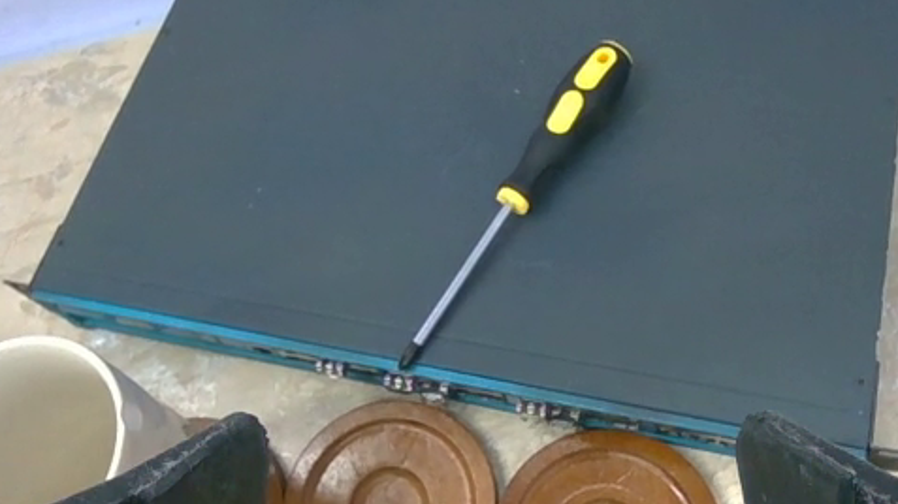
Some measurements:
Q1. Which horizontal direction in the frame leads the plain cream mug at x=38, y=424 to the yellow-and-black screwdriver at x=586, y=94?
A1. right

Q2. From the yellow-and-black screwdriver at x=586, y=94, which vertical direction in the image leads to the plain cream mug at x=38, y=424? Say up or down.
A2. down

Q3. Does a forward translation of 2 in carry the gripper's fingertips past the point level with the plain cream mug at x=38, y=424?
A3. No.

